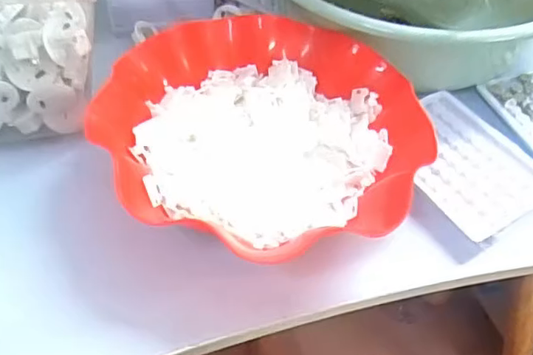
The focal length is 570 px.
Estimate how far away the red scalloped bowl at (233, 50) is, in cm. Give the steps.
Edges: (83, 132), (435, 132)
Physical size ≈ 25.7 cm
Apparent size = 435 − 83 = 352 px
Depth = focal length × physical size / apparent size = 570 × 25.7 / 352 = 41.6 cm
